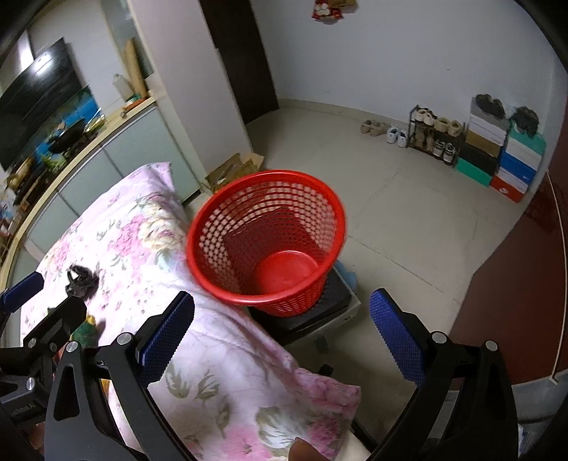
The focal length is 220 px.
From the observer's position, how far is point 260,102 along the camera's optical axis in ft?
6.74

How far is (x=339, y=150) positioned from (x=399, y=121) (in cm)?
66.1

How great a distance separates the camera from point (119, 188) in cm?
42.2

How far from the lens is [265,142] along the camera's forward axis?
1.73 meters

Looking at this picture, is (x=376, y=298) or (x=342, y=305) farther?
(x=342, y=305)

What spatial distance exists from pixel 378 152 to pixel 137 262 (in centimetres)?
153.5

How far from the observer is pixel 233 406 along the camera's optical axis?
136mm

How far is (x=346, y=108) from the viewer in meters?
1.73

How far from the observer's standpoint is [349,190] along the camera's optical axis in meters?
1.19

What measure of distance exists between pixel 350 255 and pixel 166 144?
3.915ft

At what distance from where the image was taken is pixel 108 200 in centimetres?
40.1

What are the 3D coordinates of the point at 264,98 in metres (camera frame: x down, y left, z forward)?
(-1.474, 0.190, 2.065)

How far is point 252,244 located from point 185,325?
31.8 cm

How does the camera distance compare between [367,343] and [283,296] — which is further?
[367,343]

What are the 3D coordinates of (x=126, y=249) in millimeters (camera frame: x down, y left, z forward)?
(26, 237, 272)

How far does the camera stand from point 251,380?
0.15m

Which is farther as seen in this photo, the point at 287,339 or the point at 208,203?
the point at 287,339

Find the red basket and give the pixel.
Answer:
(266, 241)
